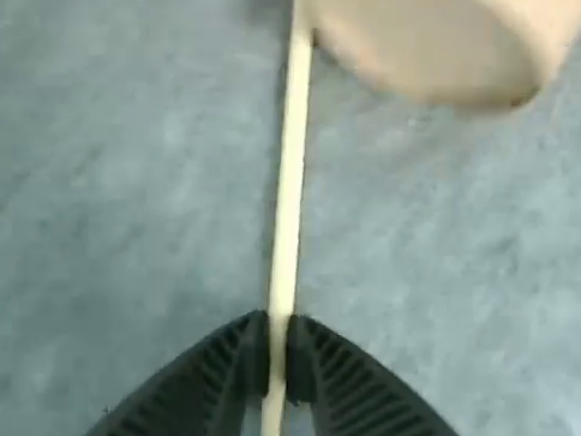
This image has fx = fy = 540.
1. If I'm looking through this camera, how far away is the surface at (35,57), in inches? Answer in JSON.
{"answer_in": 5.7}
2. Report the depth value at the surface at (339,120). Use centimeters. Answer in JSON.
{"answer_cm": 13.7}
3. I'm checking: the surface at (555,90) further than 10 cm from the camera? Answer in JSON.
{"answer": true}
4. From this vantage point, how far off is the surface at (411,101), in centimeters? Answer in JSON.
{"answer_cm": 13.7}
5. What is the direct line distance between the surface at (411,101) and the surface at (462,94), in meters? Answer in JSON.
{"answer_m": 0.013}
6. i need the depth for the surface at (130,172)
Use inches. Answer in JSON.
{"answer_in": 5.4}
